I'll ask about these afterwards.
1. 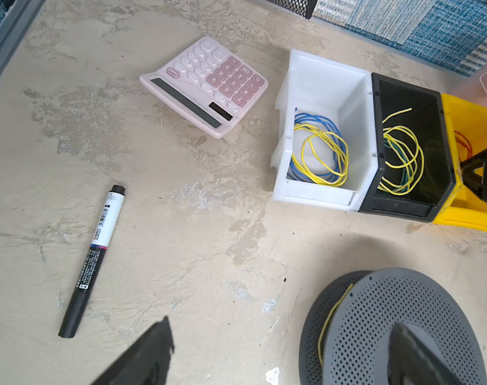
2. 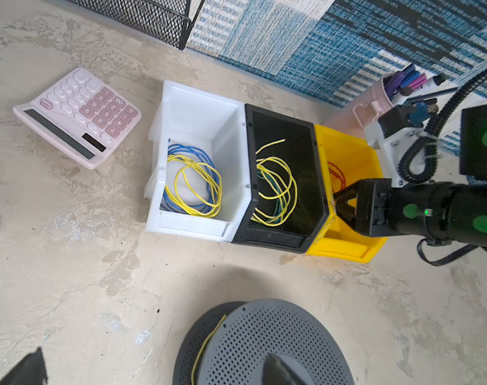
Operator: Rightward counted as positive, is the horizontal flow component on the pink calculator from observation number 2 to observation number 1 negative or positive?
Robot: positive
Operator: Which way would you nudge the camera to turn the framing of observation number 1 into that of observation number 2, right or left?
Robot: right
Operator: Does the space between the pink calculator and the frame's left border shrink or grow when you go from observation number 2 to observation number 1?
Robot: grow
